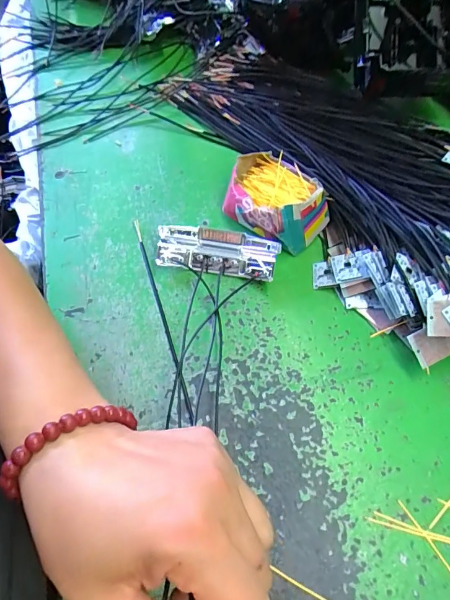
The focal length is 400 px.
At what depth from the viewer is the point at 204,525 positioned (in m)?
0.15

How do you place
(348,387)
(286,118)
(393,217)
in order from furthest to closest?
(286,118) → (393,217) → (348,387)

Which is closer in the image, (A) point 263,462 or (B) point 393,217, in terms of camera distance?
(A) point 263,462

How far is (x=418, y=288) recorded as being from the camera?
289 mm

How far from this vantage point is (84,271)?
0.33 m

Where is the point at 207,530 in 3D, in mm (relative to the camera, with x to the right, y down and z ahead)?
(-6, 84, 146)

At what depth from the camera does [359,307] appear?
0.32m

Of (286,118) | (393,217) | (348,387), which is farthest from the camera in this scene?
(286,118)

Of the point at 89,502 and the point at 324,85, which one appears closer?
the point at 89,502

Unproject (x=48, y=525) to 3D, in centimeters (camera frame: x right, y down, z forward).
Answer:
(-7.1, 9.0, 16.0)

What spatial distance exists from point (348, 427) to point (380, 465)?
3.0 centimetres

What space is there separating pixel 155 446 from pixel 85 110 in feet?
1.26

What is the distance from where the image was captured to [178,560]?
14.1 centimetres

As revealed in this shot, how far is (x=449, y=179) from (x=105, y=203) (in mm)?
293

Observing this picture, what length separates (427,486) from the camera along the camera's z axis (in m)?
0.26

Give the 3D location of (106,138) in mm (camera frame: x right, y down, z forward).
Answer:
(-122, -166, 411)

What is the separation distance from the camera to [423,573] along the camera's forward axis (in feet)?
0.77

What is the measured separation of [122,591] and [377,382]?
21.1cm

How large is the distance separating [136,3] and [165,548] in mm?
560

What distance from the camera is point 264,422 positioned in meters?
0.28

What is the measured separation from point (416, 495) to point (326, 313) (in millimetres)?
136

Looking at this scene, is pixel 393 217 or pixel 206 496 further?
pixel 393 217

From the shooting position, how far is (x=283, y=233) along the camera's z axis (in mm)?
326
